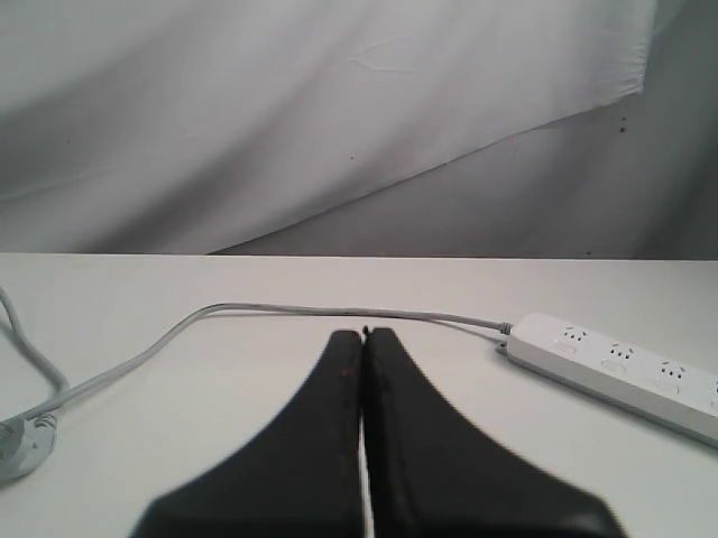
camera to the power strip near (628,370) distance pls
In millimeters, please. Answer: 496 millimeters
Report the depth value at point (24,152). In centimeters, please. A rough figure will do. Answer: 83 centimeters
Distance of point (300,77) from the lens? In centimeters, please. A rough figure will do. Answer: 89 centimeters
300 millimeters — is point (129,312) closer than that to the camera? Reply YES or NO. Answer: NO
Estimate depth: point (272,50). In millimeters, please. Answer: 863 millimeters
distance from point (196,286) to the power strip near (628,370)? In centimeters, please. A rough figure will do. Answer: 44 centimeters
